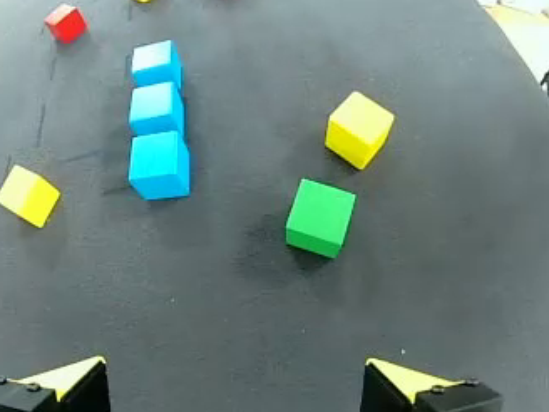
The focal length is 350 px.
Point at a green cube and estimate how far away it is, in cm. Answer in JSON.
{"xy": [320, 215], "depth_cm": 17.6}
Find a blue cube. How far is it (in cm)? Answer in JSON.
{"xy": [159, 164], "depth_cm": 19.8}
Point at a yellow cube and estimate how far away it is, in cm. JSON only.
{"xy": [360, 126], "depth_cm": 18.8}
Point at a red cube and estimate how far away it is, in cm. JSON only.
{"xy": [67, 22], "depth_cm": 28.3}
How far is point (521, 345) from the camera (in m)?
0.16
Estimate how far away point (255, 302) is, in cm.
19.5
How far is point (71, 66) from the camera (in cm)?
28.7
